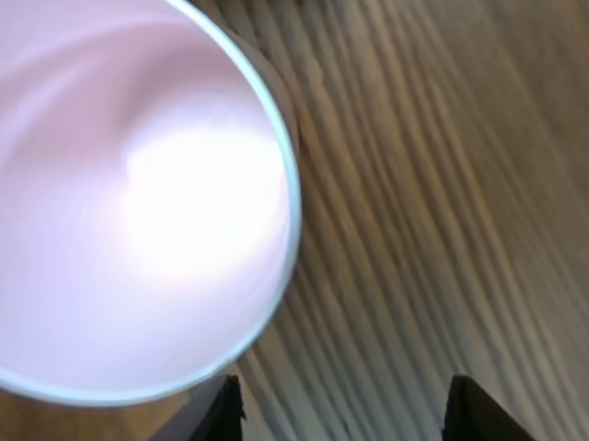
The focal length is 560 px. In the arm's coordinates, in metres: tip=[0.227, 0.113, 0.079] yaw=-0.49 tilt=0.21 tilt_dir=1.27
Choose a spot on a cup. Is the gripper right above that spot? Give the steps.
Cup: at (62, 163)
Spot straight below the gripper: (356, 243)
Error right in the picture ~ -0.077 m
Error up in the picture ~ 0.030 m
Picture right, in the arm's axes = (cos(yaw), sin(yaw)) = (cos(-0.49), sin(-0.49)) = (0.882, -0.471)
Picture up, in the arm's axes = (-sin(yaw), cos(yaw)) = (0.471, 0.882)
Move = error right * picture right + error up * picture up = -0.077 * (0.882, -0.471) + 0.030 * (0.471, 0.882) = (-0.054, 0.063) m
Target = tip + move = (0.227, 0.113) + (-0.054, 0.063) = (0.173, 0.176) m
Length of the move = sqrt((-0.054)**2 + 0.063**2) = 0.083 m
Lined up (within 0.02 m)? 0.083 >= 0.02, so no
